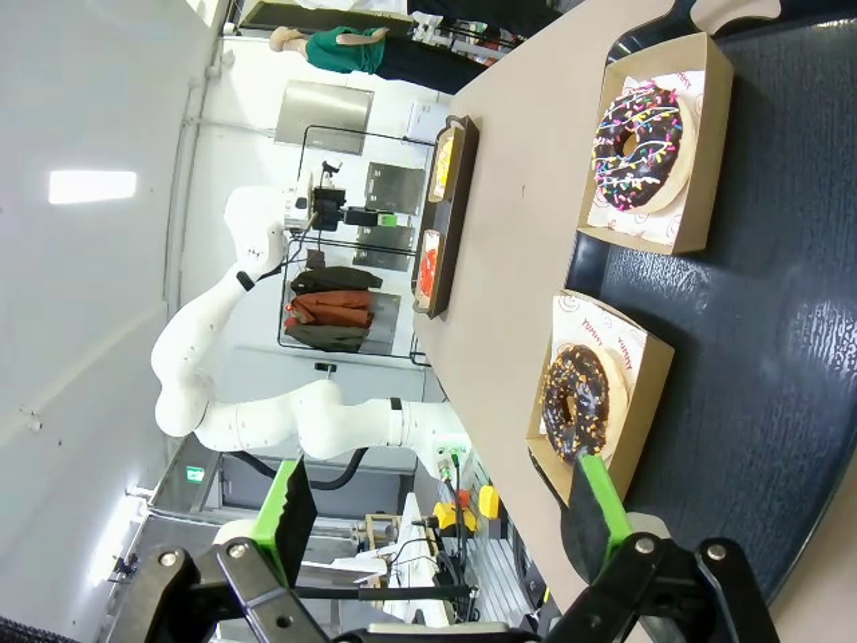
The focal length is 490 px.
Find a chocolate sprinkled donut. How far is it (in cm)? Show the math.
Location: (576, 395)
Opposite edges: (575, 346), (575, 454)
Size in the image = 454 - 346 = 108 px
Real size ~ 8.3 cm
Depth = focal length * real size / size in the image = 490 * 8.3 / 108 = 37.7 cm
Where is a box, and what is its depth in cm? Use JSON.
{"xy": [691, 52], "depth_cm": 24.3}
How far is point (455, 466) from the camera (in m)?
1.057
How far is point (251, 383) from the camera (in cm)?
437.1
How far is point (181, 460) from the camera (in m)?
4.104
